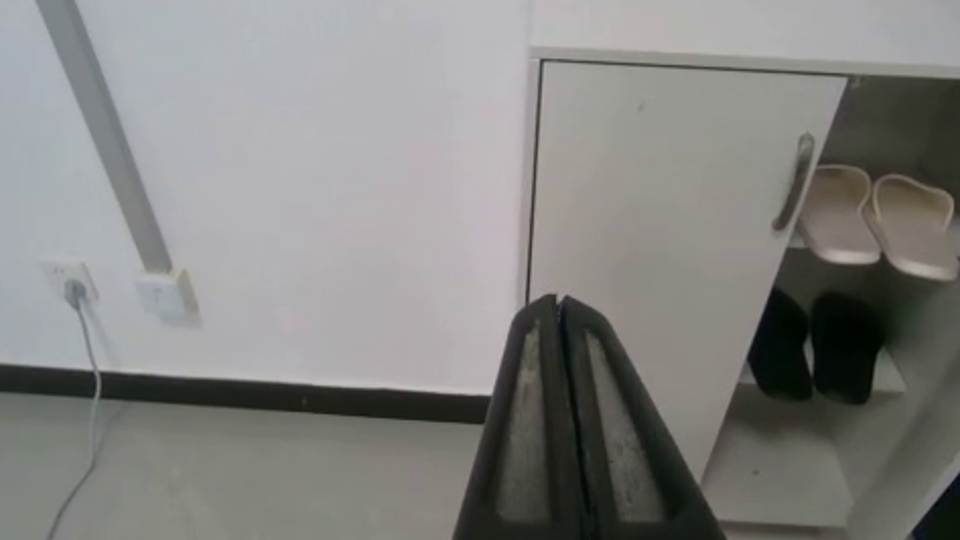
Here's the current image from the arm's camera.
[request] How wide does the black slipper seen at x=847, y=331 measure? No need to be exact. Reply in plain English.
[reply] The true width of the black slipper seen at x=847, y=331 is 84 millimetres.
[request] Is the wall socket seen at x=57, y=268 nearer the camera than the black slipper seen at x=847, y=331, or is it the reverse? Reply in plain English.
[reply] In this photo, of the wall socket seen at x=57, y=268 and the black slipper seen at x=847, y=331, the one closer to the camera is the black slipper.
